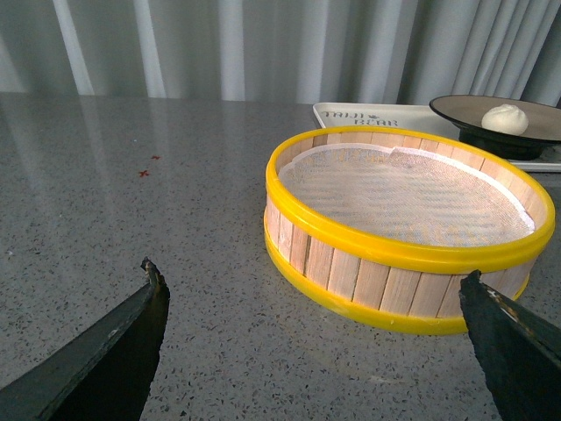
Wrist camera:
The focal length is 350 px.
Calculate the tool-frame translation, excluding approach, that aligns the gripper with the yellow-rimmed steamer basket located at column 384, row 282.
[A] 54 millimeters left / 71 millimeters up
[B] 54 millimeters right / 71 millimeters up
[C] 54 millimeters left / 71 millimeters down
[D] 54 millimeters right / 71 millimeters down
[D] 54 millimeters right / 71 millimeters down
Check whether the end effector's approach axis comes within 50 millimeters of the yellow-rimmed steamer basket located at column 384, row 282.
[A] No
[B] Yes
[A] No
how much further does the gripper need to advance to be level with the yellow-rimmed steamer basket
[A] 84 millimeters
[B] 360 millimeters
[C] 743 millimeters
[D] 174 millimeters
[A] 84 millimeters
